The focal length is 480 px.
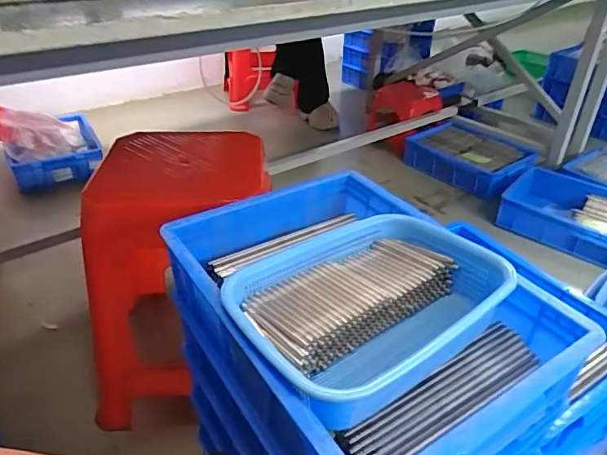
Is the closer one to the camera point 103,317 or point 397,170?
point 103,317

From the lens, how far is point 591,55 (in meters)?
1.564

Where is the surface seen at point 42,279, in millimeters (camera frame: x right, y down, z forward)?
(-647, 128, 1194)

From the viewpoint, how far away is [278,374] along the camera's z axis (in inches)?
16.00

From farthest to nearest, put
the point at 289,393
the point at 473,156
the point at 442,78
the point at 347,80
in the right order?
1. the point at 347,80
2. the point at 442,78
3. the point at 473,156
4. the point at 289,393

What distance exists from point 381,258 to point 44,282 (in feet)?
3.121

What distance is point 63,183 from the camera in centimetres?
159.4

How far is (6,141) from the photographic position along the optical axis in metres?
1.566

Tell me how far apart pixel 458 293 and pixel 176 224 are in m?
0.350

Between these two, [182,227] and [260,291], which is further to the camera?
[182,227]

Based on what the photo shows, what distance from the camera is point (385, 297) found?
537mm

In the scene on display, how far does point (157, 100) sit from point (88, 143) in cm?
67.6

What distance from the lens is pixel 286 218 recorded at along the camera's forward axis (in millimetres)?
683

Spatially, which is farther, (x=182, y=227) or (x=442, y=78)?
(x=442, y=78)

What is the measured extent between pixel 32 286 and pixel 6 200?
1.750ft

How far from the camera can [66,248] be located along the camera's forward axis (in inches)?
46.70

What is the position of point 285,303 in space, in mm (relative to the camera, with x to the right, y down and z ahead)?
(-20, 82, 517)

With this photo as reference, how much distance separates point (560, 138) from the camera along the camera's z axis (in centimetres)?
171.6

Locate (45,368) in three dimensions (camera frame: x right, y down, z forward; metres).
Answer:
(-0.567, 0.309, 1.061)

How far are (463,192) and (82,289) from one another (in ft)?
4.114

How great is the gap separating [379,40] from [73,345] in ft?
5.567

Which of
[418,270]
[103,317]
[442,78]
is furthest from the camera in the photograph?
[442,78]

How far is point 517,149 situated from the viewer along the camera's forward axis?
175.8 centimetres
